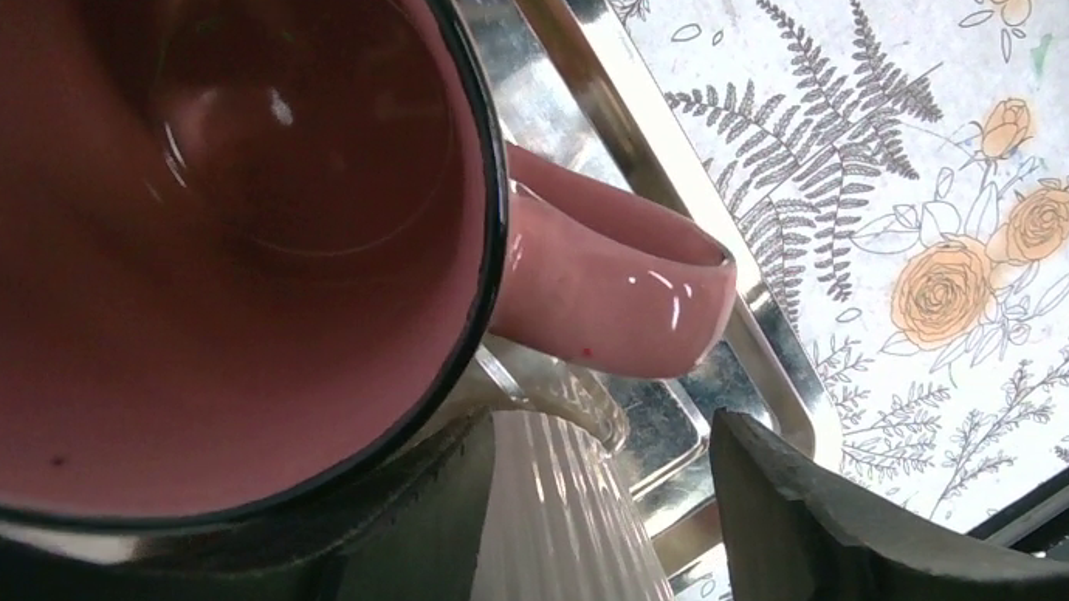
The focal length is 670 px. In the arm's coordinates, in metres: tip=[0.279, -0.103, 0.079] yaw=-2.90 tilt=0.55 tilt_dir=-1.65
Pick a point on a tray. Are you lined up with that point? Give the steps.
Tray: at (580, 103)
Where the gripper would land: (561, 329)
Offset right in the image ≈ 0.006 m
Offset up in the image ≈ 0.067 m
Image right, in the arm's axes = (cos(yaw), sin(yaw)) = (cos(-2.90), sin(-2.90)) = (-0.971, -0.239)
Image up, in the arm's axes = (-sin(yaw), cos(yaw)) = (0.239, -0.971)
Move = offset right · image right + offset up · image up = 0.006 · (-0.971, -0.239) + 0.067 · (0.239, -0.971) = (0.010, -0.066) m
Target = tip + move = (0.279, -0.103) + (0.010, -0.066) = (0.289, -0.169) m
Distance to move = √(0.010² + (-0.066)²) = 0.067 m
Lined up (within 0.02 m)? 0.067 ≥ 0.02, so no
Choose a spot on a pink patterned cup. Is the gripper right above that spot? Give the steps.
Pink patterned cup: at (256, 223)
Where the gripper would land: (561, 329)
Offset right in the image ≈ -0.081 m
Offset up in the image ≈ 0.038 m
Image right, in the arm's axes = (cos(yaw), sin(yaw)) = (cos(-2.90), sin(-2.90)) = (-0.971, -0.239)
Image up, in the arm's axes = (-sin(yaw), cos(yaw)) = (0.239, -0.971)
Move = offset right · image right + offset up · image up = -0.081 · (-0.971, -0.239) + 0.038 · (0.239, -0.971) = (0.088, -0.018) m
Target = tip + move = (0.279, -0.103) + (0.088, -0.018) = (0.367, -0.121) m
Distance to move = √(0.088² + (-0.018)²) = 0.090 m
Lined up (within 0.02 m)? 0.090 ≥ 0.02, so no
